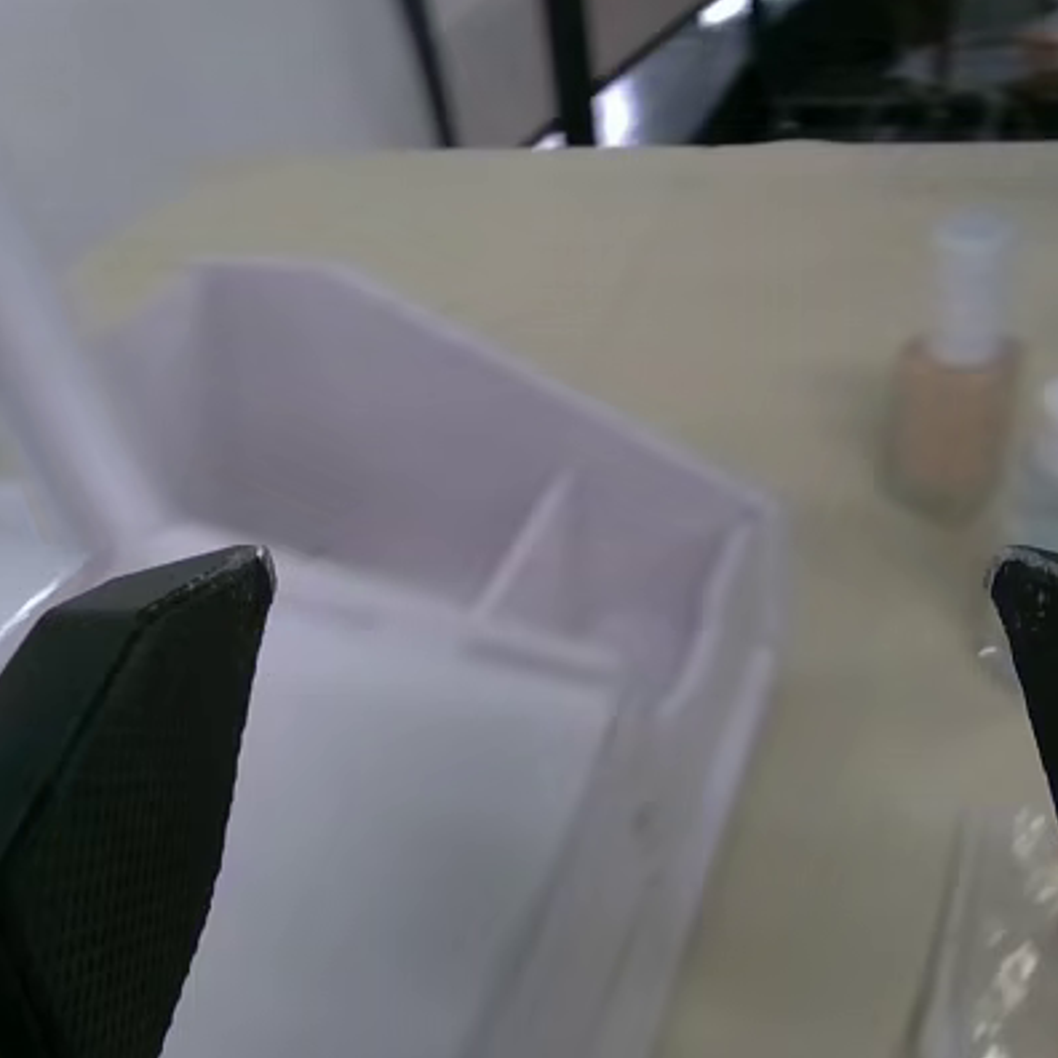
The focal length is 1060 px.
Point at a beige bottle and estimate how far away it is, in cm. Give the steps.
Location: (955, 380)
Edges: (939, 516), (979, 211)
Span in pixels = sqrt((979 - 939)**2 + (516 - 211)**2) = 308 px
Real span ~ 10.9 cm
Depth = focal length * real span / span in pixels = 1060 * 10.9 / 308 = 37.5 cm
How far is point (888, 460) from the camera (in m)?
0.413
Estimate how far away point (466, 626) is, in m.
0.212
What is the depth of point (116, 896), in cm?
6.6
